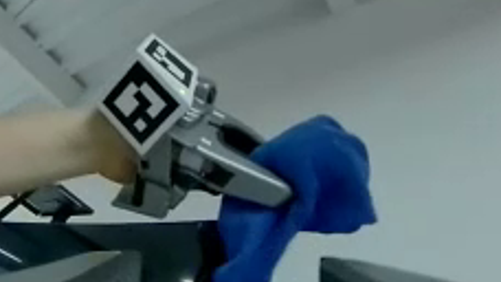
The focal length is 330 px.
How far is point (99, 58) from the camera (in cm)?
194.8
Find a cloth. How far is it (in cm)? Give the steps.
Position in the image: (302, 181)
Edges: (223, 245), (366, 151)
Apparent size = √((366 - 223)² + (245 - 151)²) = 171 px
True size ≈ 15.6 cm
Depth = focal length · true size / apparent size = 330 · 15.6 / 171 = 30.1 cm
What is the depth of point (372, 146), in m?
0.82
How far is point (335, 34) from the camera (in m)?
1.20
